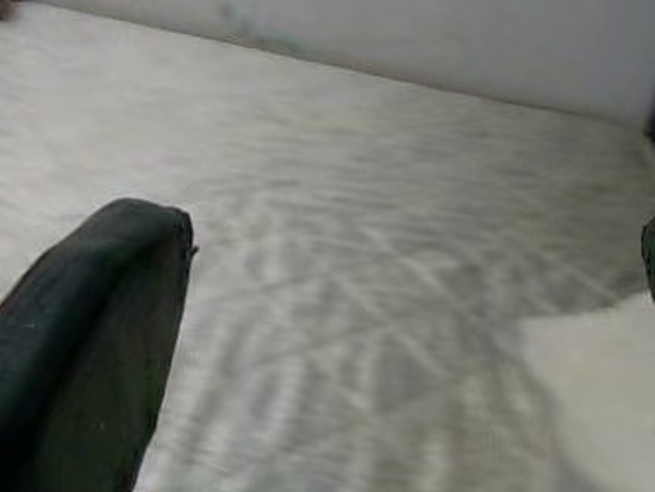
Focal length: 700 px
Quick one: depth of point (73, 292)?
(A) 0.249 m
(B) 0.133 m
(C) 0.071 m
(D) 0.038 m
(C) 0.071 m
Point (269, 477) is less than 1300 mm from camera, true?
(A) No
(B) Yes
(B) Yes
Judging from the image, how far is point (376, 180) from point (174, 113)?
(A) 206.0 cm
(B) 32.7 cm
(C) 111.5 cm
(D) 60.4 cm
(B) 32.7 cm
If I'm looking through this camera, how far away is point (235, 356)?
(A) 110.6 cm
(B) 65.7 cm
(B) 65.7 cm
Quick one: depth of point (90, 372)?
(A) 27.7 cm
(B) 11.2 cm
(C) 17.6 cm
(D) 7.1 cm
(D) 7.1 cm
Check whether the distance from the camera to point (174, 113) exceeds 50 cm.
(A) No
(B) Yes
(B) Yes
